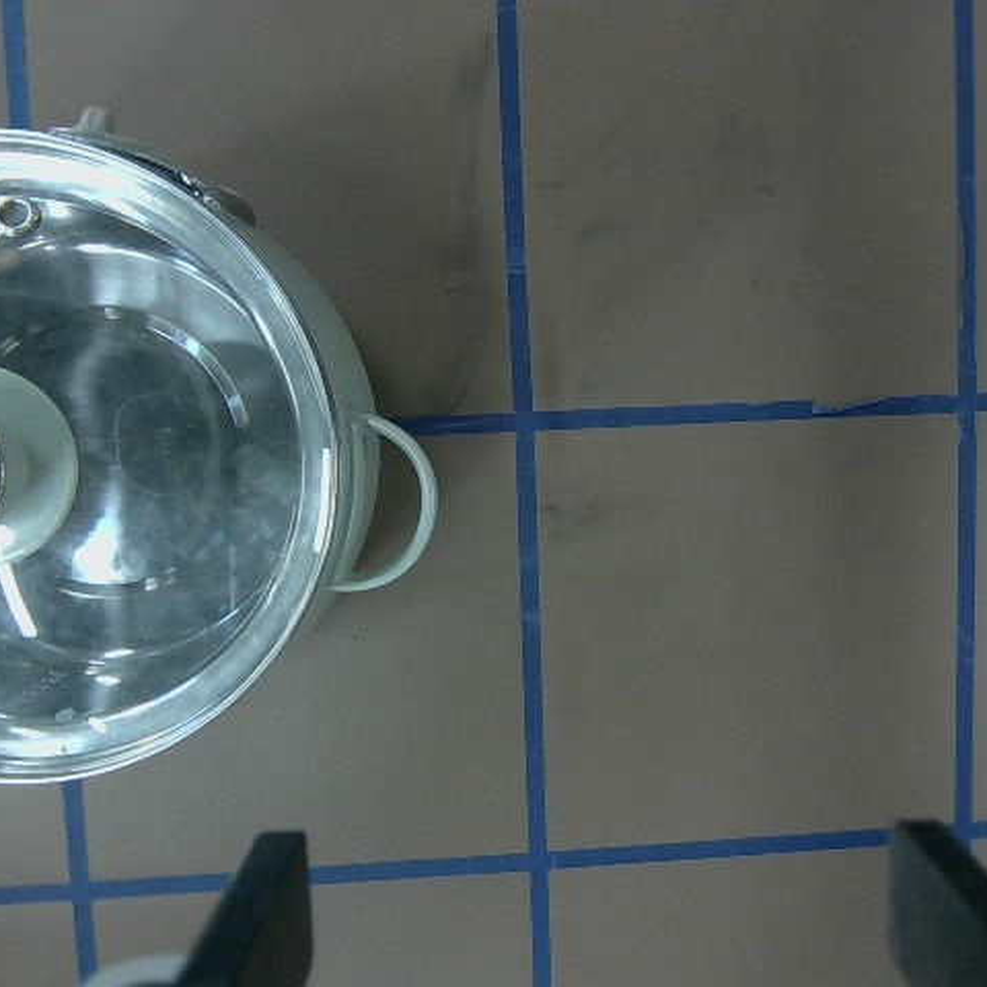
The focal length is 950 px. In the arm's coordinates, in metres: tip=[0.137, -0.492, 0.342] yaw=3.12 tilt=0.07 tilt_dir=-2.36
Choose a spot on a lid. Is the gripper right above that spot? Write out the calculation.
Lid: pixel (97, 457)
Spot straight below the gripper: (514, 577)
Gap right in the image ~ -0.173 m
Gap up in the image ~ 0.067 m
Image right, in the arm's axes = (cos(yaw), sin(yaw)) = (cos(3.12), sin(3.12)) = (-1.000, 0.022)
Image up, in the arm's axes = (-sin(yaw), cos(yaw)) = (-0.022, -1.000)
Move = gap right * image right + gap up * image up = -0.173 * (-1.000, 0.022) + 0.067 * (-0.022, -1.000) = (0.172, -0.071) m
New position = tip + move = (0.137, -0.492) + (0.172, -0.071) = (0.309, -0.563) m
Distance to move = sqrt(0.172**2 + (-0.071)**2) = 0.186 m
Lined up (within 0.02 m)? 0.186 >= 0.02, so no
